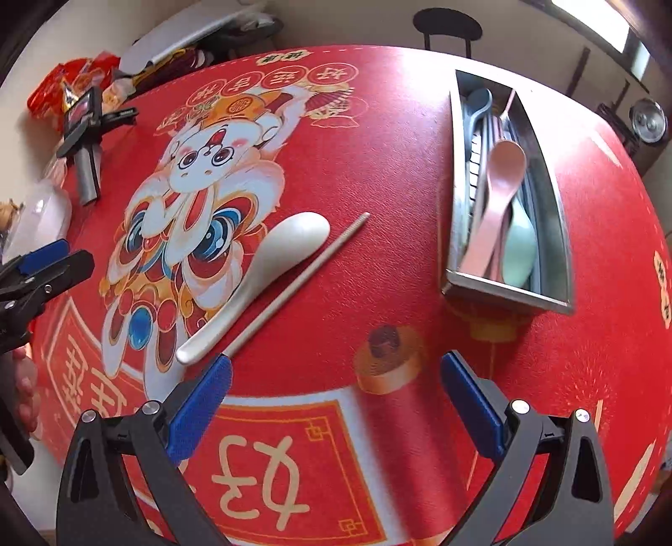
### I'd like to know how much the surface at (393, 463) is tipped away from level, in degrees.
0 degrees

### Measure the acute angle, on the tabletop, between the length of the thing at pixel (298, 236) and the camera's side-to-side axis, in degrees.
44 degrees

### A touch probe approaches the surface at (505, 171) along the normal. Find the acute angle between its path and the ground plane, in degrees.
77 degrees

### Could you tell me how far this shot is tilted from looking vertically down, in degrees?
22 degrees

